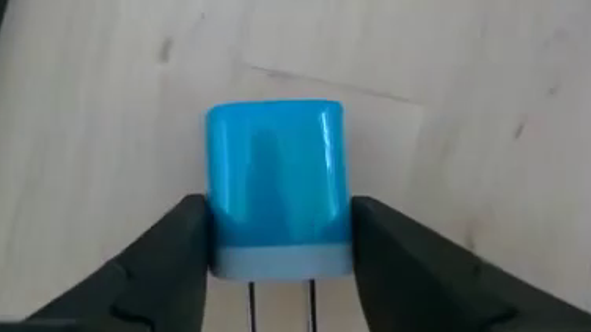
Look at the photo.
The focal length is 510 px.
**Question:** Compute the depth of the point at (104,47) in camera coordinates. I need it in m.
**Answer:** approx. 0.12 m

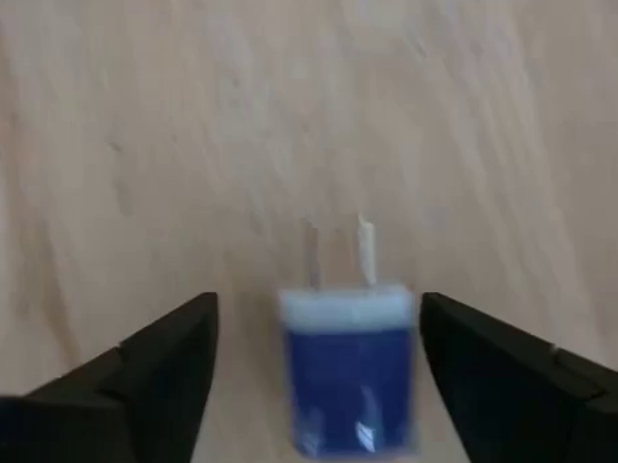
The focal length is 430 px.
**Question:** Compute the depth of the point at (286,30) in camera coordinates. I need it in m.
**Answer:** approx. 0.12 m

